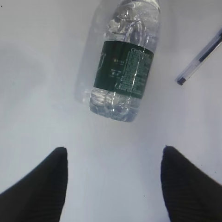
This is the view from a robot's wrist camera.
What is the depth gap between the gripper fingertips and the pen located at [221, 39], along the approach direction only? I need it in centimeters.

approx. 21.1 centimeters

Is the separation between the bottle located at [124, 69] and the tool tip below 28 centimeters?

yes

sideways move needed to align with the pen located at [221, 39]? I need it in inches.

right by 5.6 inches

